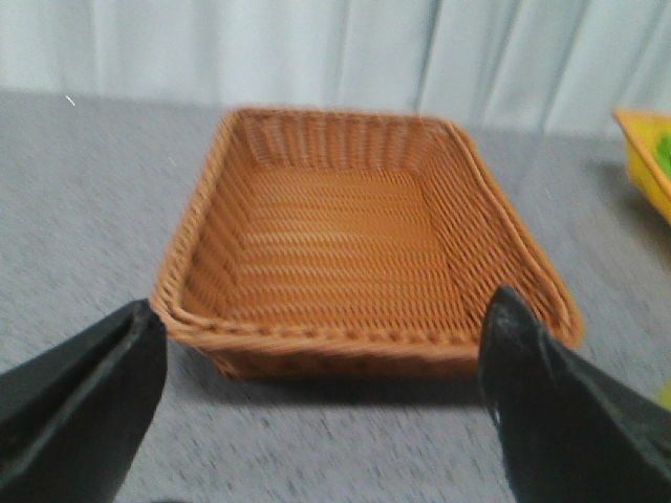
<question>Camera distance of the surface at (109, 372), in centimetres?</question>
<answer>8.0</answer>
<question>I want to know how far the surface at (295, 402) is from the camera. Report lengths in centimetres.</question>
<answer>30.4</answer>
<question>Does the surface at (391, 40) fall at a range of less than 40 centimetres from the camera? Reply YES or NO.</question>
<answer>NO</answer>
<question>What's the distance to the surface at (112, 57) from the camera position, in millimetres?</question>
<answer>646</answer>
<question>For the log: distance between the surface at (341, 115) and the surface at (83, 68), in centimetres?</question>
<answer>35.7</answer>
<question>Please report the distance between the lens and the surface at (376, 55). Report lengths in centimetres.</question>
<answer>66.2</answer>
